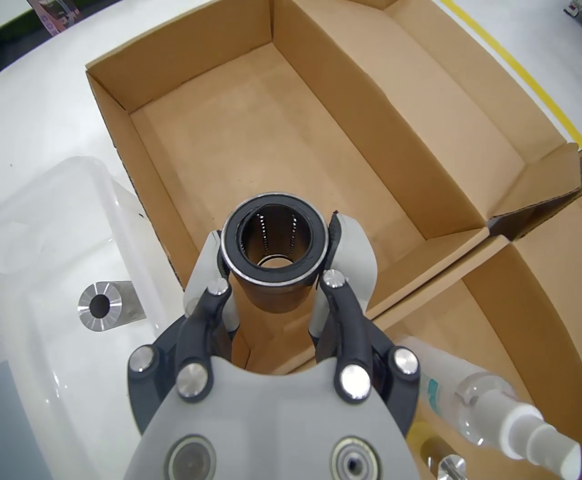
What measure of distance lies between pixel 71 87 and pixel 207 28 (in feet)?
0.693

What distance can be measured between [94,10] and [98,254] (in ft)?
2.585

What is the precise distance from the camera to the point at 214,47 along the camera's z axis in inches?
9.45

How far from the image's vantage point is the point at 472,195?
15.2 cm

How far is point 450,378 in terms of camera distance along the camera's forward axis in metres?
0.115

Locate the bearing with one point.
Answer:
(254, 290)

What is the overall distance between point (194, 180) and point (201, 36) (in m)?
0.155

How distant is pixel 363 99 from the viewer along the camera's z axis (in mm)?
192

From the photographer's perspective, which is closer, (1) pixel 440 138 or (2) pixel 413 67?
(1) pixel 440 138

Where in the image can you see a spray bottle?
(478, 401)

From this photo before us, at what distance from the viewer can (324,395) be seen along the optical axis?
0.055m

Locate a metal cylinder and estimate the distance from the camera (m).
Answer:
[102, 305], 0.167 m

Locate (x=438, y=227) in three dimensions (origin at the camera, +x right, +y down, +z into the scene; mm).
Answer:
(143, -3, 187)

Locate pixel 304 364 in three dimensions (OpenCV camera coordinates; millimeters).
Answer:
(16, 84, 136)

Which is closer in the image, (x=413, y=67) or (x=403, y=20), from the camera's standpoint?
(x=413, y=67)

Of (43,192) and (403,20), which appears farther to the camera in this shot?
(403,20)

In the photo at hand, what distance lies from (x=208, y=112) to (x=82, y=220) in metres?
0.170

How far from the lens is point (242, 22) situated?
23.0 centimetres

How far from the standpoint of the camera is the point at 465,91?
262mm

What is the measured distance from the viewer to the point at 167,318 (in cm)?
11.6
